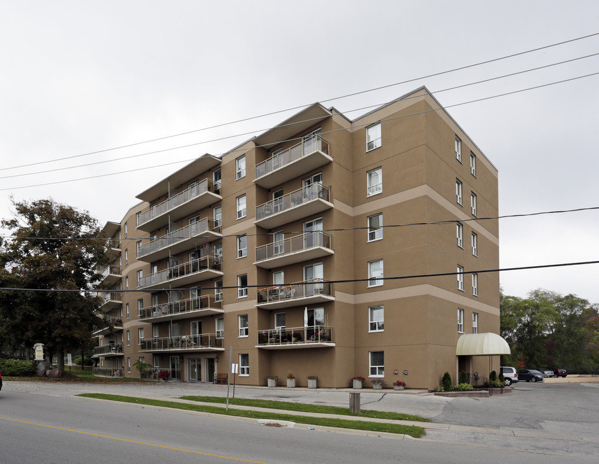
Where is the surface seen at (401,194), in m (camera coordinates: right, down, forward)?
(5.83, -2.12, 29.00)

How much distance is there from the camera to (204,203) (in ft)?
126

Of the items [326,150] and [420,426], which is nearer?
[420,426]

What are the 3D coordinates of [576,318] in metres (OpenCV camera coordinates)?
(36.43, 11.41, 66.88)

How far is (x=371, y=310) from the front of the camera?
2984 centimetres

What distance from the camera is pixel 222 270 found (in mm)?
36469

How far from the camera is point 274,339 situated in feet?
102

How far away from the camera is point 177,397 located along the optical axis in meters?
22.8

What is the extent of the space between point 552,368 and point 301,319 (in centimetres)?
4654

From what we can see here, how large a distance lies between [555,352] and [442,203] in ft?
149

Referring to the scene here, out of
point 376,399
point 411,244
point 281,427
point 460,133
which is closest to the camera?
point 281,427

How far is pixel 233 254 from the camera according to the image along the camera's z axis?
35.5 m

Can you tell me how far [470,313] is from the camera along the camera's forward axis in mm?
32938

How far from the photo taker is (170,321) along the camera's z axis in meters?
42.0

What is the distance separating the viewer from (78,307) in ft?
118

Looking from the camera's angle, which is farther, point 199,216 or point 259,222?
point 199,216

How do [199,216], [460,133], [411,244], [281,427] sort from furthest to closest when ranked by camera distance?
1. [199,216]
2. [460,133]
3. [411,244]
4. [281,427]

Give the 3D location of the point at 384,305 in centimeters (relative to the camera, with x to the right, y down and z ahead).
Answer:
(484, 418, 2902)

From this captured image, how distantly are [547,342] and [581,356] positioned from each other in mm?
4497

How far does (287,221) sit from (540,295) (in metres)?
50.7

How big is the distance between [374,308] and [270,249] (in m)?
7.65

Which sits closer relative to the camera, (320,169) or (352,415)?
(352,415)

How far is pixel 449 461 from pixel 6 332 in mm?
34517
